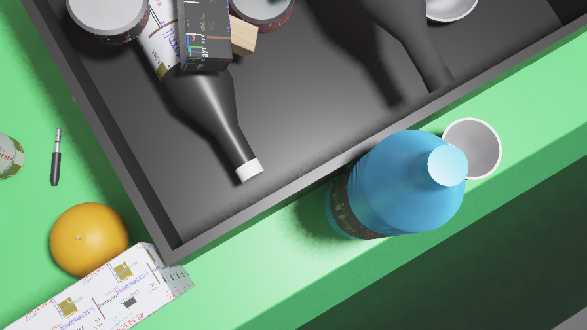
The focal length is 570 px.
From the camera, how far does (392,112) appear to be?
73.4 centimetres

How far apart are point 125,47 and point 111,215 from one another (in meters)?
0.221

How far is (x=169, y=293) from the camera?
469 millimetres

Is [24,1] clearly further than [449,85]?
No

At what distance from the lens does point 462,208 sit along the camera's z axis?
148.8 cm

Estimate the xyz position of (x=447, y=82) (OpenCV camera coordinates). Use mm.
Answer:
(163, -87, 605)

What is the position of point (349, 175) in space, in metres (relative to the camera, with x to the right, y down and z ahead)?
(0.055, 0.011, 0.560)

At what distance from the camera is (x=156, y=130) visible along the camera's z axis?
0.703 m

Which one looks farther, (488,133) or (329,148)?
(329,148)

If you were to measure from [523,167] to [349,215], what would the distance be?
1.097m

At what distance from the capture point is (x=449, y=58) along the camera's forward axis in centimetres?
75.3

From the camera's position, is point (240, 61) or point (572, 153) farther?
point (572, 153)

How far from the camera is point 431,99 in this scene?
0.741 metres

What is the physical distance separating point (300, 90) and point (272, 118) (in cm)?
5.1

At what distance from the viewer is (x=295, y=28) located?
74.0 centimetres

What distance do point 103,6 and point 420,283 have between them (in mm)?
799

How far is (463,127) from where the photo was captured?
26.65 inches
